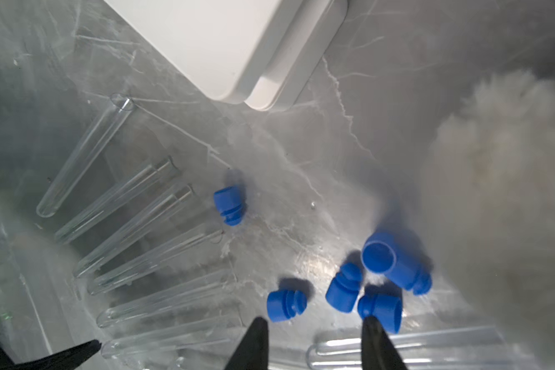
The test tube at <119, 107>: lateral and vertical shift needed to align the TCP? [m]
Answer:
Correction is 0.141 m to the left and 0.036 m up.
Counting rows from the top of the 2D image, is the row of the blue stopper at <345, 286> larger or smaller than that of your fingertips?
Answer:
The row number is smaller for the blue stopper at <345, 286>.
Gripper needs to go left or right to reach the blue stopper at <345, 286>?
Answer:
The blue stopper at <345, 286>? right.
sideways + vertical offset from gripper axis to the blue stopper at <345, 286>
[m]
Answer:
To center the blue stopper at <345, 286> on the tool axis, the gripper moves 0.019 m to the right and 0.025 m down.
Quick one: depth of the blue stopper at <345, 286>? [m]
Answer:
It's roughly 0.144 m from the lens.
